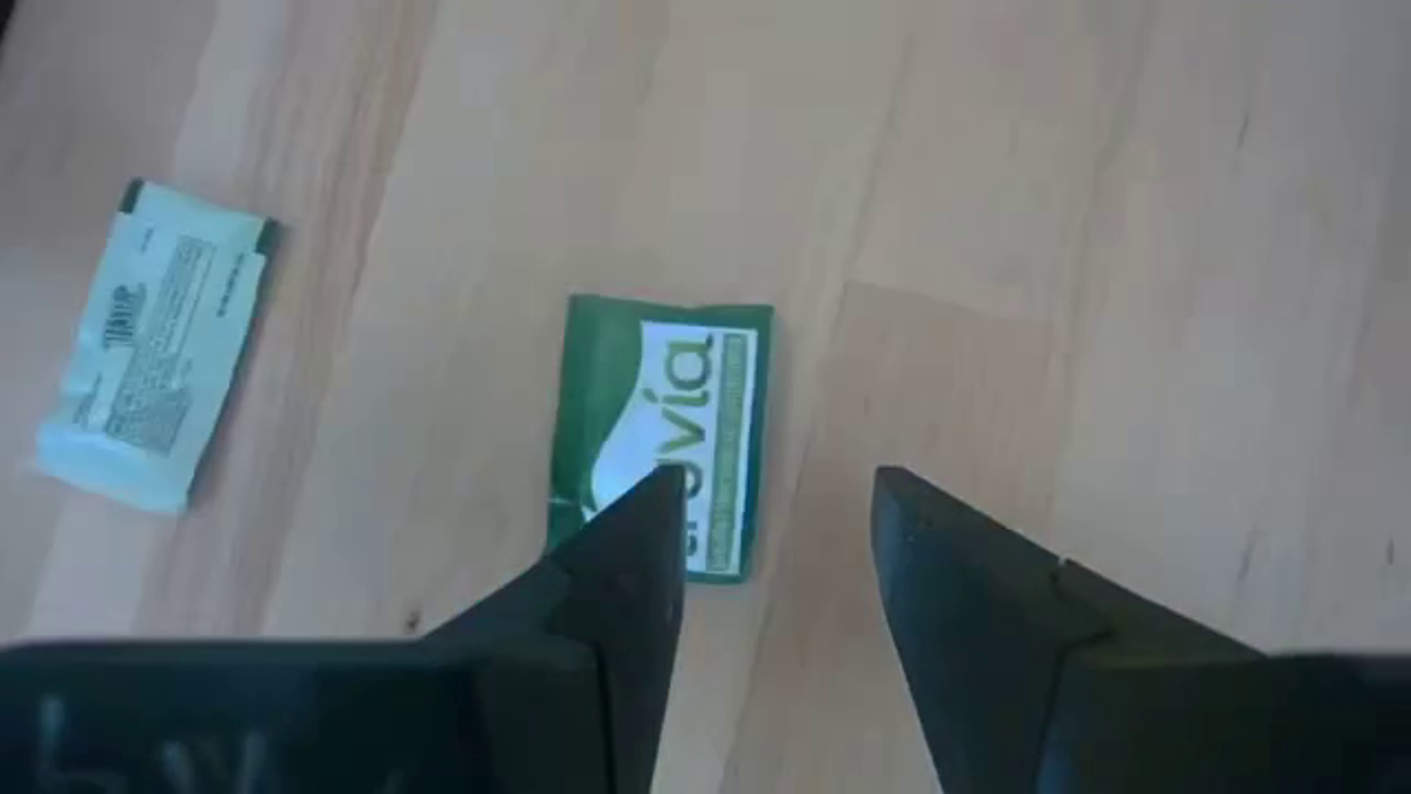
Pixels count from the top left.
Starting at the green packet @ (660,431) and applying the offset to the paler packet @ (153,351) twice, on which side of the paler packet @ (153,351) do you land, left or right?
left
Which way, rightward or leftward in the camera's view, must the paler packet @ (153,351) be slid to knock into the green packet @ (660,431)?
rightward
